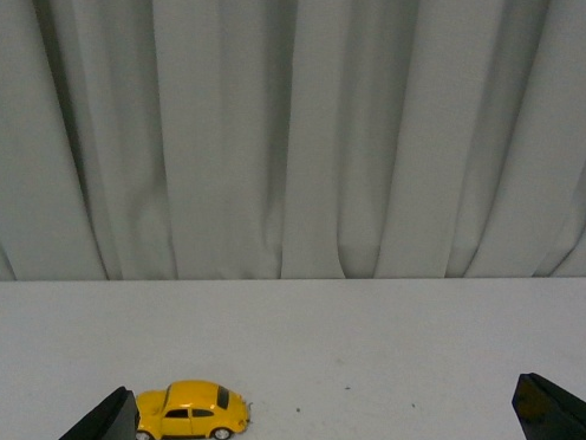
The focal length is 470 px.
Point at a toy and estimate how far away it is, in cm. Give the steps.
Location: (191, 411)
Edges: (192, 380), (194, 436)
Apparent size = √((194 - 192)² + (436 - 380)²) = 56 px
Physical size ≈ 4.7 cm
Depth = focal length × physical size / apparent size = 470 × 4.7 / 56 = 39.4 cm
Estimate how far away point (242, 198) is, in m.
0.560
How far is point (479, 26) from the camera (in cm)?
44.2
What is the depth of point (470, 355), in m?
0.544
